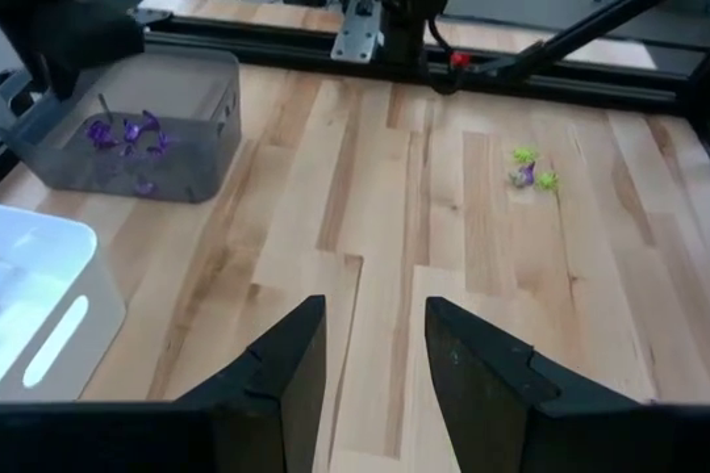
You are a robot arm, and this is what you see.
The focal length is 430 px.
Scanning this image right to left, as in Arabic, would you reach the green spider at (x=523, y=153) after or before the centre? before
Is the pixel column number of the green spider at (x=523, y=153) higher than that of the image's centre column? yes
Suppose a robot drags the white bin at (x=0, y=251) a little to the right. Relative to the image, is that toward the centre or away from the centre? toward the centre
